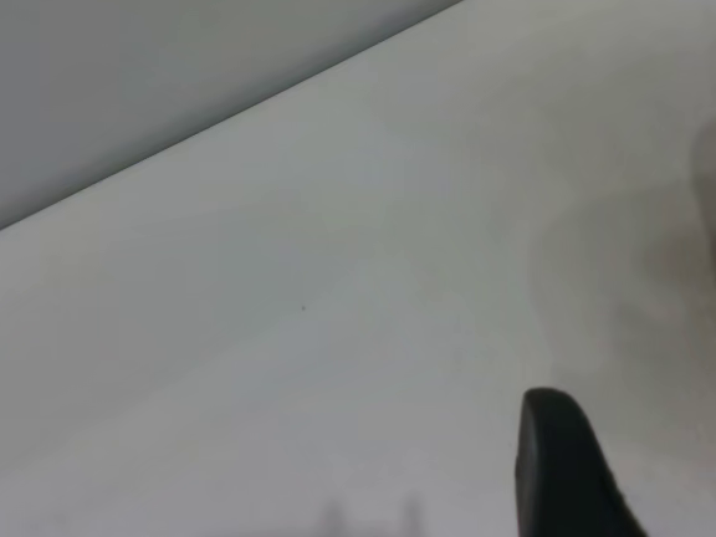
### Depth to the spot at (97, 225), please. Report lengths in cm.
44.6 cm

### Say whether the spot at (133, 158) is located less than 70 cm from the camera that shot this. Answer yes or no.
Yes

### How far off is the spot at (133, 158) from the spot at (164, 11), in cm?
11.0 cm

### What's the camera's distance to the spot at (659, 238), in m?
0.425 m

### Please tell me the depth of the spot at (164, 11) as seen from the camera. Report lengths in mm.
414 mm

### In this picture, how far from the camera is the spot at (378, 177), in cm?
45.8 cm

